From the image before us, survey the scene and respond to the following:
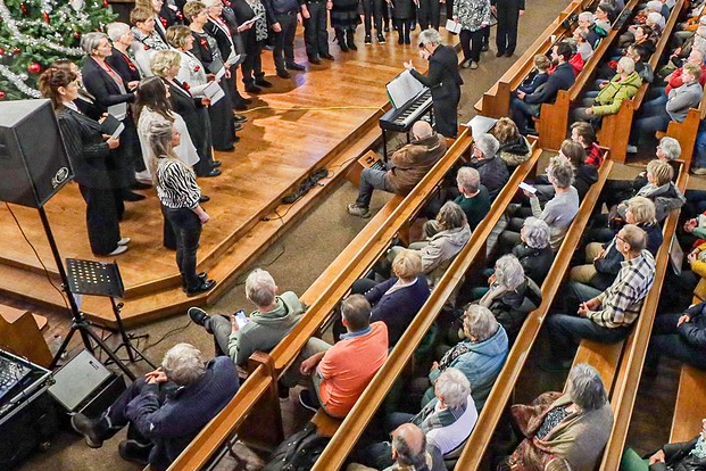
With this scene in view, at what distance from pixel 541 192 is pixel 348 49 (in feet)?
13.8

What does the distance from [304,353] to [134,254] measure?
1.96m

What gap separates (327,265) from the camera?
17.5ft

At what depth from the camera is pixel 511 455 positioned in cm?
329

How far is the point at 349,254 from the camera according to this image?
4.86 meters

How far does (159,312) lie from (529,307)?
2422mm

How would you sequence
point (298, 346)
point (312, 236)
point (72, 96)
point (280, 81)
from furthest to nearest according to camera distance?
point (280, 81), point (312, 236), point (72, 96), point (298, 346)

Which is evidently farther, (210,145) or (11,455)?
(210,145)

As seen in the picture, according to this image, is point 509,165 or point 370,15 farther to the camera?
point 370,15

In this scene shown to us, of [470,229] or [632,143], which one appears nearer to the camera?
[470,229]

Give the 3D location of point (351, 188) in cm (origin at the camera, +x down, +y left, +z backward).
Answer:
(-41, -3, -619)

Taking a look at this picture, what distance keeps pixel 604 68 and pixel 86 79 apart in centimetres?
454

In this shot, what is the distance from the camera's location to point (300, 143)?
6.52 m

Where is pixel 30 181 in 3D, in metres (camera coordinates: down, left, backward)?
(-0.31, 1.49, -4.09)

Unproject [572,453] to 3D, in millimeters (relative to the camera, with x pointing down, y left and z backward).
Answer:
(854, -877, -2907)

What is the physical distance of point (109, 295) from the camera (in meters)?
4.32

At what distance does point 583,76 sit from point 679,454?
4130 millimetres

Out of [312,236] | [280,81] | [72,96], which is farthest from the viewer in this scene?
[280,81]

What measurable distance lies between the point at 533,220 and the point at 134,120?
309 centimetres

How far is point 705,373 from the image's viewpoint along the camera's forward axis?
3682mm

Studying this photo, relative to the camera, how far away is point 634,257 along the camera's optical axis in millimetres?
3575

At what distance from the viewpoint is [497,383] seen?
11.2 ft

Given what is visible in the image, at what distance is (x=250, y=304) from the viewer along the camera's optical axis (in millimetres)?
5181
